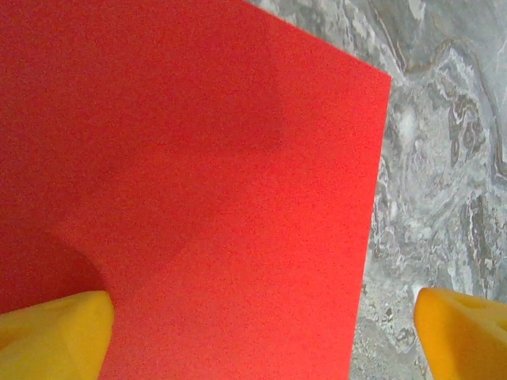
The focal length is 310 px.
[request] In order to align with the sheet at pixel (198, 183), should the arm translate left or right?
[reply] left
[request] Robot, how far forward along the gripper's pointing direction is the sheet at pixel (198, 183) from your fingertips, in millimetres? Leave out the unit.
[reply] 30
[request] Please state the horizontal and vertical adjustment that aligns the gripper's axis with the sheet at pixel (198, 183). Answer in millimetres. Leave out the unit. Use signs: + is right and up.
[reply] [-22, 27]
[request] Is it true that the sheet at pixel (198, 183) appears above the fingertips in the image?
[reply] yes
